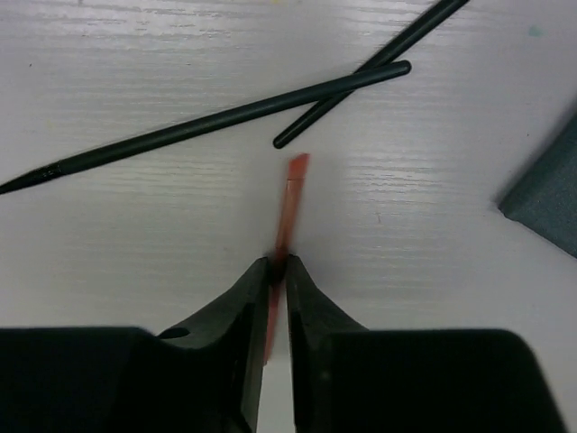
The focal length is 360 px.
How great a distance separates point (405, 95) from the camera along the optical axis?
118 millimetres

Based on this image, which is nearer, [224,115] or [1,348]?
[1,348]

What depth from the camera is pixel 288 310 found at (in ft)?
0.485

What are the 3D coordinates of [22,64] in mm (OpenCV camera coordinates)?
(-92, -53, 121)

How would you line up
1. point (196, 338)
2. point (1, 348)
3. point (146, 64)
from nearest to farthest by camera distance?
1. point (1, 348)
2. point (196, 338)
3. point (146, 64)

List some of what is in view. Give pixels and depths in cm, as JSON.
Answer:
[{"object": "thin red stick", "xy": [288, 203], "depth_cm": 13.7}, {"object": "long black stick", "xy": [216, 117], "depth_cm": 12.2}]

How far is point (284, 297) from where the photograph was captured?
0.508ft

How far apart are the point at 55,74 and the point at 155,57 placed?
0.037 meters

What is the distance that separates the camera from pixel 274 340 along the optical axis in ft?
0.548

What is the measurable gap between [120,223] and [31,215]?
0.126ft

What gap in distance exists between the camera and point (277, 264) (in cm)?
14.8

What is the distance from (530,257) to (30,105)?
19.9cm

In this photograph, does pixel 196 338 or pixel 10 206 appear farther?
pixel 10 206

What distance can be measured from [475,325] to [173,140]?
0.149 m

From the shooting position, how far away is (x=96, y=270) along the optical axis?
15.7 cm

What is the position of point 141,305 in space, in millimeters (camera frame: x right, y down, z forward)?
(-69, 40, 164)

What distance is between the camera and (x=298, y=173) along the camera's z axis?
0.132 m

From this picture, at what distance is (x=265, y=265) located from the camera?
5.32 inches
